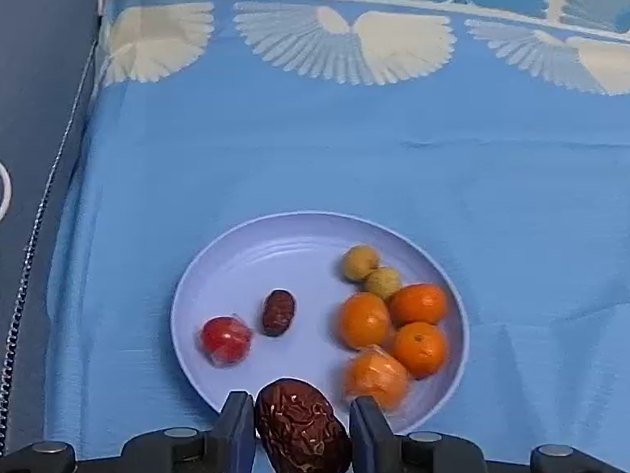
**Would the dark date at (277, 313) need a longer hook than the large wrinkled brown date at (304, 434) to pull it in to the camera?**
Yes

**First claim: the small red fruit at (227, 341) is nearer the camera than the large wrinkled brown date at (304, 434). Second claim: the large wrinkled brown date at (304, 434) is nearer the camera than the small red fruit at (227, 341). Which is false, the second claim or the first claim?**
The first claim

